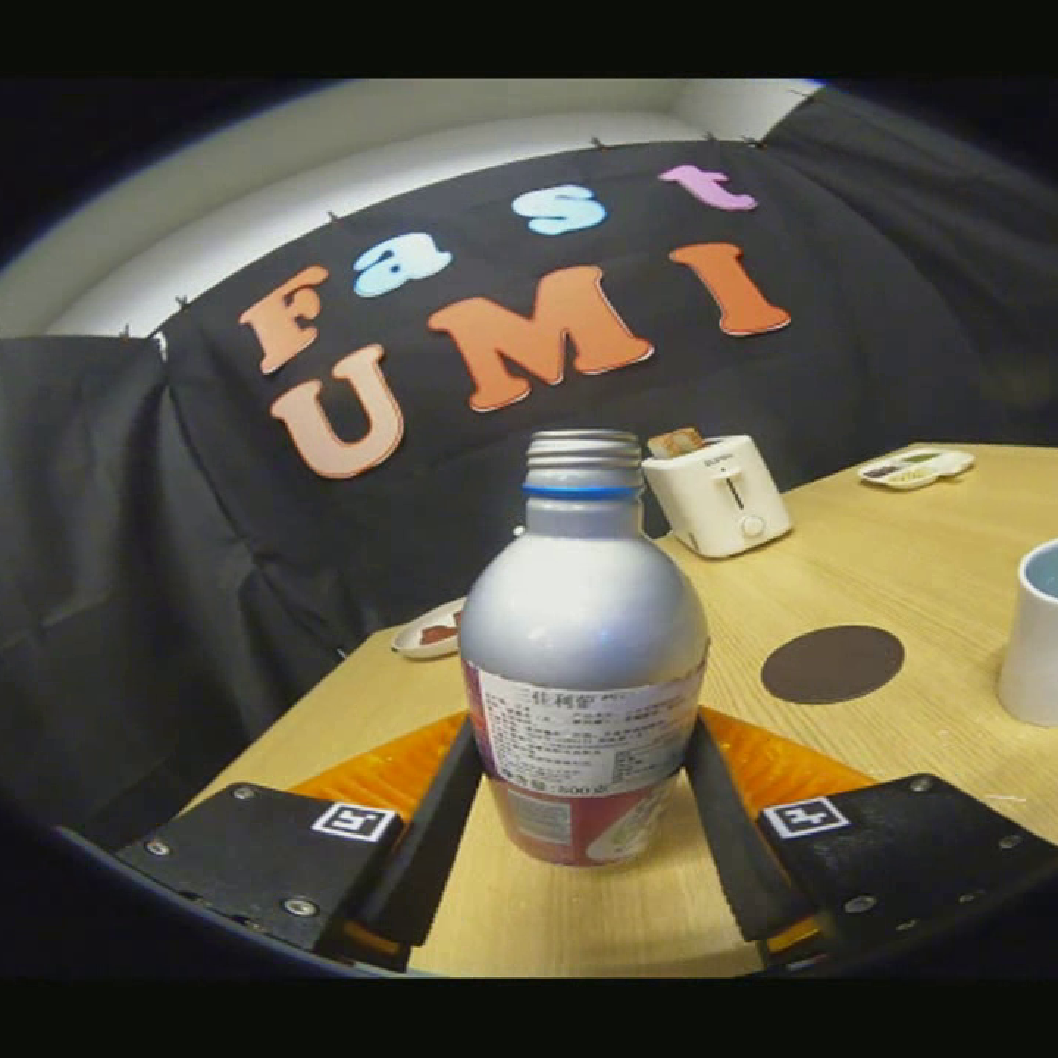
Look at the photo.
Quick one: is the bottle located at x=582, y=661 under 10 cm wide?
yes

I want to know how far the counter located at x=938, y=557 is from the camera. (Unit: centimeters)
It's roughly 31.7 cm from the lens.

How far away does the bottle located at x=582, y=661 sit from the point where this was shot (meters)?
Estimated at 0.096 m.

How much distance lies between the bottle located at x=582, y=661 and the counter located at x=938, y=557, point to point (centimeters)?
38.1 cm

